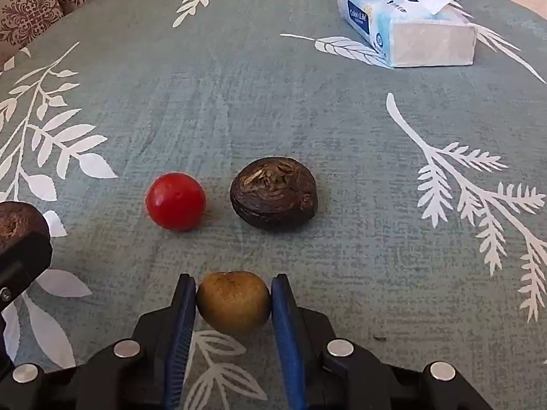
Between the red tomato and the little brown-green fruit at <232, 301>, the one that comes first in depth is the little brown-green fruit.
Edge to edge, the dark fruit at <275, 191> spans 4.1 centimeters.
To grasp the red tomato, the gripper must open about 2.9 centimeters.
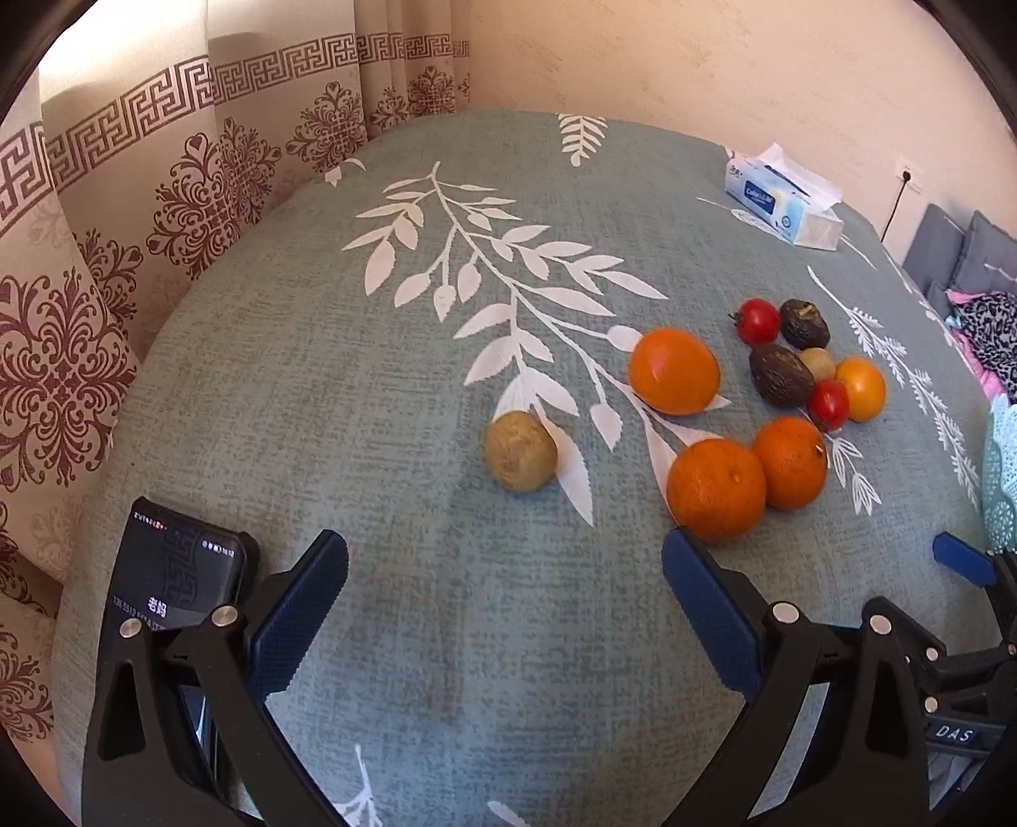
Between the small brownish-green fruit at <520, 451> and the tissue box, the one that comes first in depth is the small brownish-green fruit.
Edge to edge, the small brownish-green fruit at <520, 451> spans 2.4 centimeters.
